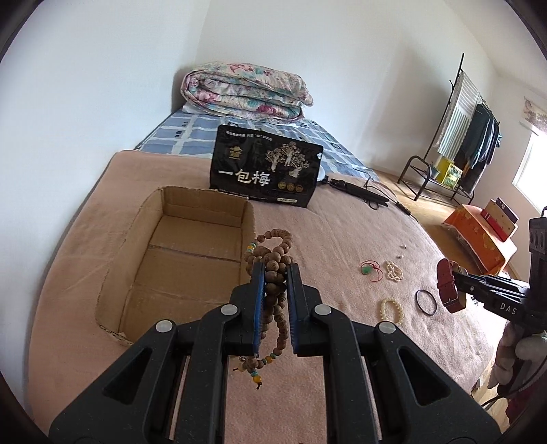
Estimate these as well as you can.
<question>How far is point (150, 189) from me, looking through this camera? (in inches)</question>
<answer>Somewhere near 15.9 inches.</answer>
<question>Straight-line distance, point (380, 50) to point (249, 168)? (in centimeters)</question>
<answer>Best guess: 184.4 centimeters.</answer>
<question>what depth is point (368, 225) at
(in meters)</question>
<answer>Roughly 0.509 meters from the viewpoint.</answer>
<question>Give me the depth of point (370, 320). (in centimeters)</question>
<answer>The camera is 28.6 centimeters from point (370, 320).</answer>
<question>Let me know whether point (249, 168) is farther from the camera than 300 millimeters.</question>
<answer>Yes.</answer>
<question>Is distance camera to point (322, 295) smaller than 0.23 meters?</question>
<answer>No.</answer>
